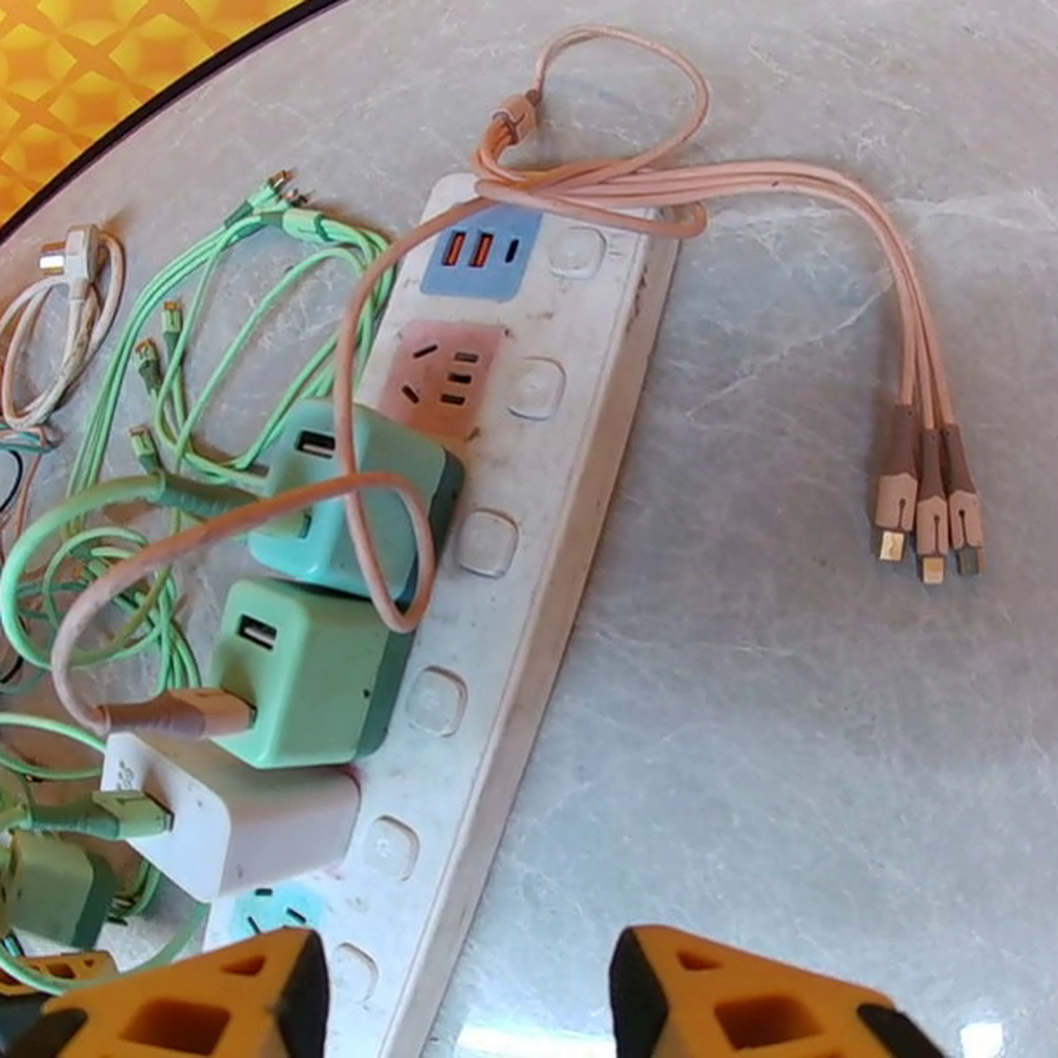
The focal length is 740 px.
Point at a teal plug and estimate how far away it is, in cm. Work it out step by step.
Position in the image: (305, 655)
Opposite edges: (283, 766), (325, 592)
Apparent span = √((325 - 283)² + (766 - 592)²) = 179 px
Real span ≈ 4.0 cm
Depth = focal length · real span / apparent span = 740 · 4.0 / 179 = 16.5 cm
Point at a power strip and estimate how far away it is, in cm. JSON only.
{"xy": [519, 328], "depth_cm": 19.1}
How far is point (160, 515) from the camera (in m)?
0.29
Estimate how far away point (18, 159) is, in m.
0.43
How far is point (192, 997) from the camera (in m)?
0.07
